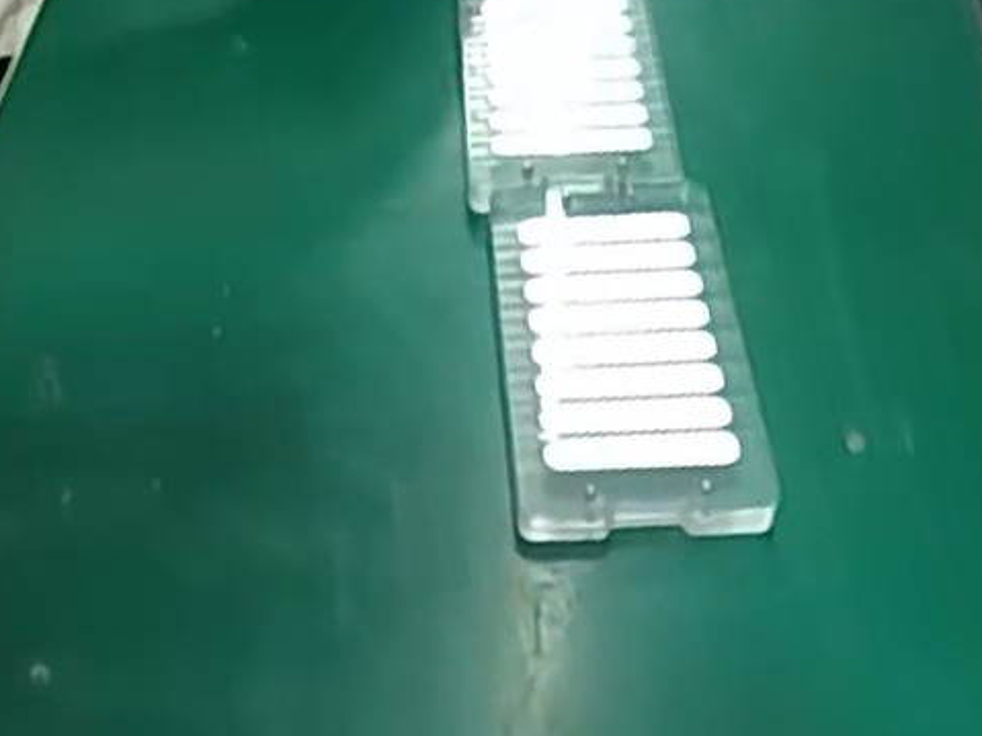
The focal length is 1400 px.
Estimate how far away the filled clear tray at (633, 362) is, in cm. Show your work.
Edge pixels: (606, 179), (606, 540)
Physical size: about 10.4 cm
Size in the image = 540 - 179 = 361 px
Depth = focal length * physical size / size in the image = 1400 * 10.4 / 361 = 40.3 cm
